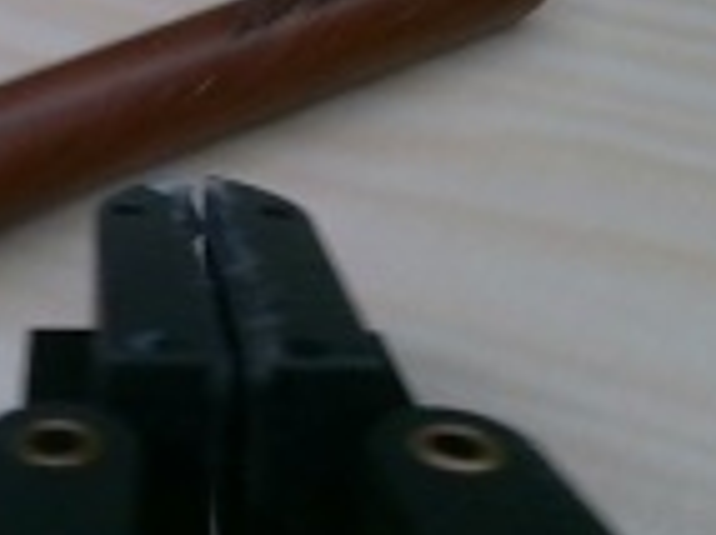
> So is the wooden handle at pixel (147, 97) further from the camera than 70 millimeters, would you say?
Yes
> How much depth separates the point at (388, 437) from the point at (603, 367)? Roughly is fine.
79 millimeters
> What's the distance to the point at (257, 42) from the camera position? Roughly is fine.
152 millimeters
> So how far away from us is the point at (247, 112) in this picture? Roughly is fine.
154 millimeters
